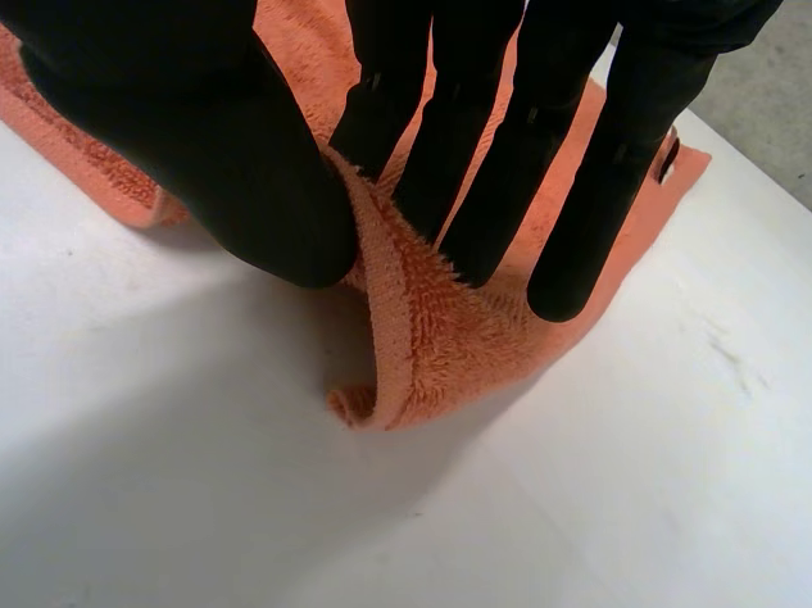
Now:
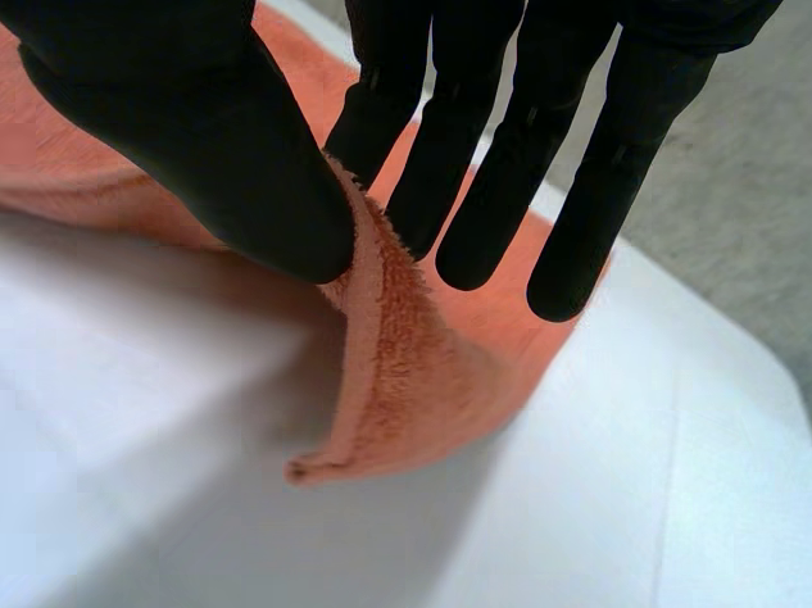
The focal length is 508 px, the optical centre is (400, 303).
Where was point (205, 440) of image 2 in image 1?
[556, 427]
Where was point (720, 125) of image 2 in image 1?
out of view
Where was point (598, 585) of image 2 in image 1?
out of view
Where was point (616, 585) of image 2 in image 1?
out of view
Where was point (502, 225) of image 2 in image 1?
moved
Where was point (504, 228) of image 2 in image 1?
moved
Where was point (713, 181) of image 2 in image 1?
out of view
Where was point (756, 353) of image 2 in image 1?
out of view
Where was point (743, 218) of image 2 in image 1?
out of view
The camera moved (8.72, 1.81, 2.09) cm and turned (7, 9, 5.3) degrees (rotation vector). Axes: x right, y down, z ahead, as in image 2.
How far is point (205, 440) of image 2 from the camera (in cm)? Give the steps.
Match in image 1: (556, 427)
Lens distortion: small
Corrected for the turn = (556, 427) rotated by (-7, -9, -5.3) degrees = (490, 478)
Parallax in x = 490 − 205 = 285 px
Pixels from centre = 490 − 400 = 90 px
Depth = (focal length × move right − pixels from centre × move ahead) / parallax = (508 × 8.72 − 90 × 2.09) / 285 = (4429.76 − 188.1) / 285 = 4241.66 / 285 = 14.9 cm
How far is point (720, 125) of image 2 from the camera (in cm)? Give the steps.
Match in image 1: out of view, so can't triangulate
Depth by eye ≈ 44.5 cm
